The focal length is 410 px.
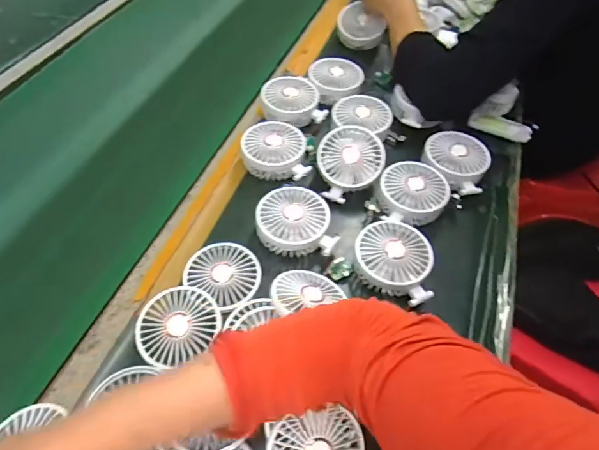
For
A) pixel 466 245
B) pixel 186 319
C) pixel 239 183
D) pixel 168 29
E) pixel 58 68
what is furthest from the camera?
pixel 168 29

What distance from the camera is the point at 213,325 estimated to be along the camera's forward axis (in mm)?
440

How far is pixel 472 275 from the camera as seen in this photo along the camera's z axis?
496 millimetres

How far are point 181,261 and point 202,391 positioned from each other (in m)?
0.234

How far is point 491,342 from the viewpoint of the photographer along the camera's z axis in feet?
1.492

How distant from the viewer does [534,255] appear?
84.6cm

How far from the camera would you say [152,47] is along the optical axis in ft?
2.606

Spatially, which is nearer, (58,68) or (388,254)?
(388,254)

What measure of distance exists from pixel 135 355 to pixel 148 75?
53.1cm

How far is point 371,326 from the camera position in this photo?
31.6 cm

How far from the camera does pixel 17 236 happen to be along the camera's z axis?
522mm

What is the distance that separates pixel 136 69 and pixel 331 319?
24.95 inches

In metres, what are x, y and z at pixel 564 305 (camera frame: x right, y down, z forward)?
(0.508, 0.155, 0.793)

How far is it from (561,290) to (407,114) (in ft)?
1.572

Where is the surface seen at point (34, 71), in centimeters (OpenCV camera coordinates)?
(-44.9, -25.9, 70.1)

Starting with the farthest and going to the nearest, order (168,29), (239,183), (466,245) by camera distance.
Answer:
(168,29), (239,183), (466,245)

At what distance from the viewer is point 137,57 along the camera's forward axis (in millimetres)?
764

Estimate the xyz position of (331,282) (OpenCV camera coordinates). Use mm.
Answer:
(37, 67, 482)

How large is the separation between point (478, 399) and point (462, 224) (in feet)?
1.200

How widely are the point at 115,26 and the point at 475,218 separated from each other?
0.758 meters

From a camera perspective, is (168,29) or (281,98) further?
(168,29)

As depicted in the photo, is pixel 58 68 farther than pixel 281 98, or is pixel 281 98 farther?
pixel 58 68

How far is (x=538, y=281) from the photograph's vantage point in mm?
843
